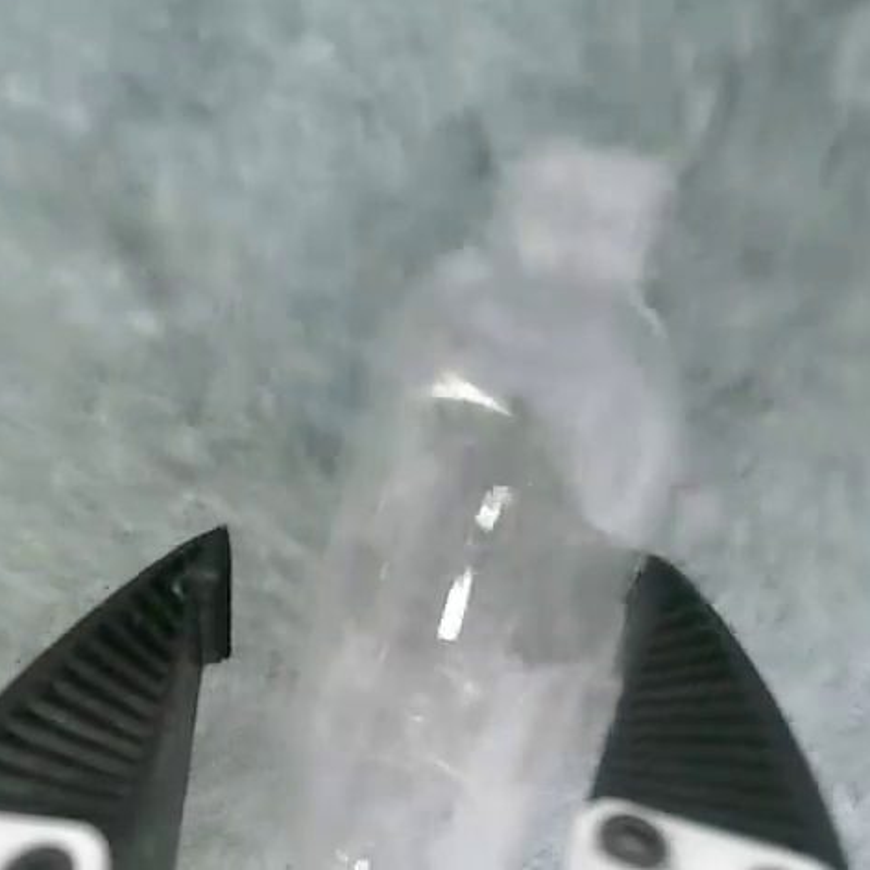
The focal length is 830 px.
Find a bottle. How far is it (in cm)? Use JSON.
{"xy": [514, 453], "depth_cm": 13.4}
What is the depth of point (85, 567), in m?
0.143
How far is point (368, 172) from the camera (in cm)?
11.7
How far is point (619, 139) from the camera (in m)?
0.116
